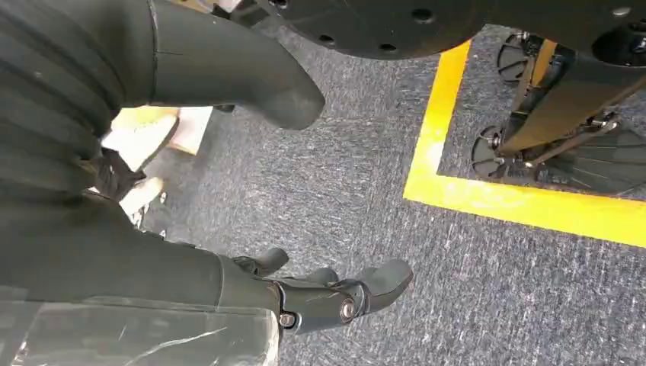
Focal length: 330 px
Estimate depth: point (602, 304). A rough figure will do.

45cm.

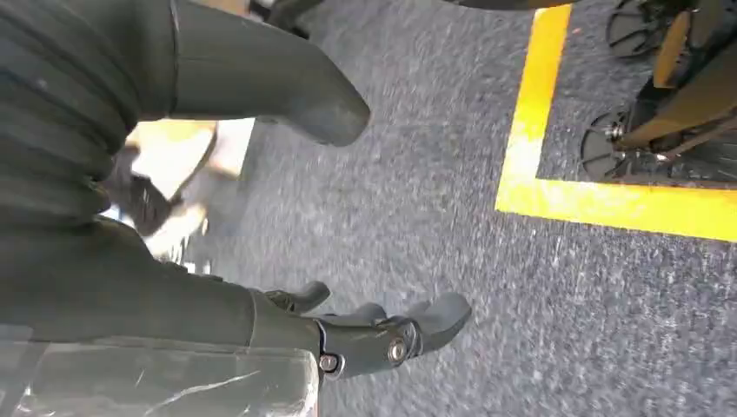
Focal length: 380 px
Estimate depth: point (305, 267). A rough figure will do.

97cm.

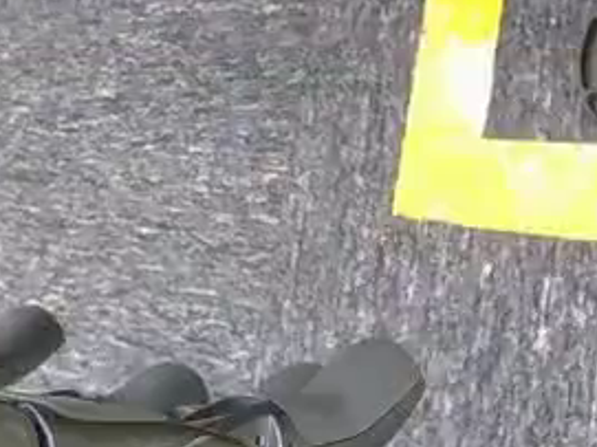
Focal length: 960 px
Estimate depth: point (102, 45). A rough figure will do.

89cm.

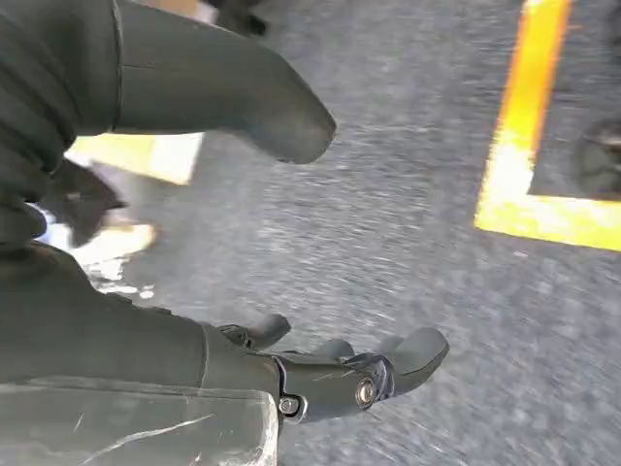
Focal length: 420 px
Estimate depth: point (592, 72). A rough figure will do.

56cm.

